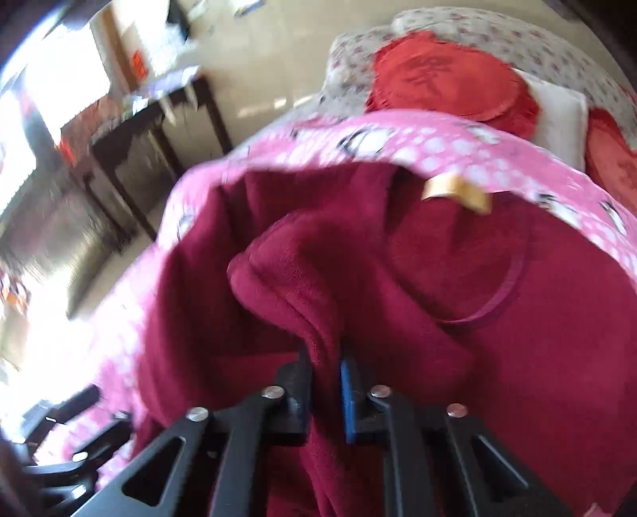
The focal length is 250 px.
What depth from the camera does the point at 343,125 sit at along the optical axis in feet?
0.76

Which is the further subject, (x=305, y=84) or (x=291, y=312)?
(x=305, y=84)

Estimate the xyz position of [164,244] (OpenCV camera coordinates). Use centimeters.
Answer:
(-21.3, -5.2, 28.5)

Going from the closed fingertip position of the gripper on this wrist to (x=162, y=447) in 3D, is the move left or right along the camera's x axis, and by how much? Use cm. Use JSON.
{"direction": "left", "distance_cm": 4.7}

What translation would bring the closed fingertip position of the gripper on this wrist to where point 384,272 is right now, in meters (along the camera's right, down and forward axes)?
(0.036, -0.042, 0.008)

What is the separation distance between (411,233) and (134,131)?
140.7cm

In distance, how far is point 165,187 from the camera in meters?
1.83

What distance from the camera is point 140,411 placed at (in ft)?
0.47

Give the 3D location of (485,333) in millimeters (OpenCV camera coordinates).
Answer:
(88, 27, 109)

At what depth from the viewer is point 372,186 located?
0.16 metres

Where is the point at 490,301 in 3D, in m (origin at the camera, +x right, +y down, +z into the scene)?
(0.092, 0.010, 0.110)

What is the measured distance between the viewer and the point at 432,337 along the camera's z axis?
0.12 m

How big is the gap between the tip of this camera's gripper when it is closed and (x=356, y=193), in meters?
0.10

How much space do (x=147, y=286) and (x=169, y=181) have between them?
227.7 cm

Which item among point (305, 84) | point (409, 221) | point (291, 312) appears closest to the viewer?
point (291, 312)

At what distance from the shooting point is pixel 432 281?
0.415 feet

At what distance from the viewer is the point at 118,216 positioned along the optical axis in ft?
4.69

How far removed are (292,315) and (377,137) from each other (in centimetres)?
17.4

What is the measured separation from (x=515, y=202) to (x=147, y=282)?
32.7 centimetres

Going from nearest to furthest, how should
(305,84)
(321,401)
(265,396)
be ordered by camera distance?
1. (265,396)
2. (321,401)
3. (305,84)

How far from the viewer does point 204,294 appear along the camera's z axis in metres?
0.17

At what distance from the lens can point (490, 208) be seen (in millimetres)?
127

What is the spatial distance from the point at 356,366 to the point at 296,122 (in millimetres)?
506

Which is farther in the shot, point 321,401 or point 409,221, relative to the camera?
point 409,221

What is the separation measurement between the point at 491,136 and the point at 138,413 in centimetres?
40.9

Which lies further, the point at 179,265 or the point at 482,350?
the point at 179,265

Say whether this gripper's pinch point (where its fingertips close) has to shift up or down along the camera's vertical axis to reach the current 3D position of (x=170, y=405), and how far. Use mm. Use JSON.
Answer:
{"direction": "down", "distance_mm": 42}
